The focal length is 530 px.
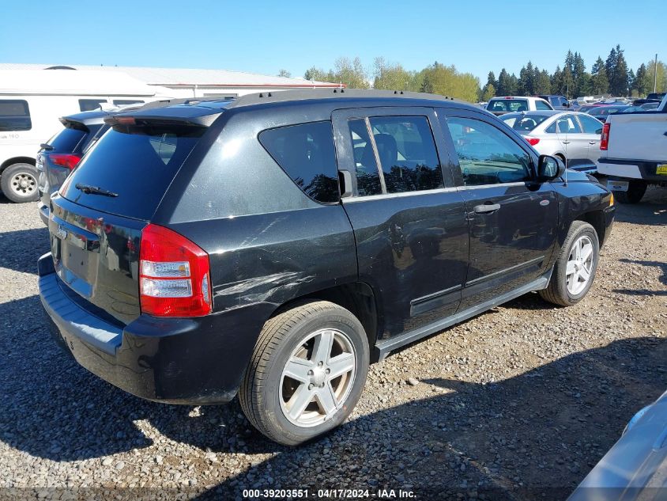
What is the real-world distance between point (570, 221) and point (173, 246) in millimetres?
3482

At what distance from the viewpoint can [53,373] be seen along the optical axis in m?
3.74

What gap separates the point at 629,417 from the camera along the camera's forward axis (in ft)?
10.4

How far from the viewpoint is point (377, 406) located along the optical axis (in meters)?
3.34

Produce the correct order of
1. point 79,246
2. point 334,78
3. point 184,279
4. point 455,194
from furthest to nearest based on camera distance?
point 334,78 > point 455,194 > point 79,246 > point 184,279

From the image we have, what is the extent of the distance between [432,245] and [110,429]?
222cm

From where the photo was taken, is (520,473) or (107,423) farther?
(107,423)

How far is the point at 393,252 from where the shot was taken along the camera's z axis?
3119mm

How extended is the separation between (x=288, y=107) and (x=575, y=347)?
283 cm

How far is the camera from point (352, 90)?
131 inches

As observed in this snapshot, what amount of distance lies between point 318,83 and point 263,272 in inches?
1463

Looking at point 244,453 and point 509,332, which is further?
point 509,332

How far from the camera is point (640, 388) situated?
3.47 m

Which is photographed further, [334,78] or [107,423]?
[334,78]

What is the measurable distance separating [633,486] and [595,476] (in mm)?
133

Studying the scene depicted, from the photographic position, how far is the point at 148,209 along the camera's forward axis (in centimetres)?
251

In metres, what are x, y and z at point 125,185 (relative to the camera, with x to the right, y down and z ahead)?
(-1.07, -0.33, 2.75)

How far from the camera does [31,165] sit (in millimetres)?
11214

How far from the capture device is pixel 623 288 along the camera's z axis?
535 cm

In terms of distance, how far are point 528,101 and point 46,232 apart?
13.9 meters

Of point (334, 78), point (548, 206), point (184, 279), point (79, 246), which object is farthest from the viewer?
point (334, 78)

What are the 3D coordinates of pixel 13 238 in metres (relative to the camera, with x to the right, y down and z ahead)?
(-4.67, -0.17, 7.81)

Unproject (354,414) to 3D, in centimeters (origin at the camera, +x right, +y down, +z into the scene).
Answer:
(13, 100, 326)
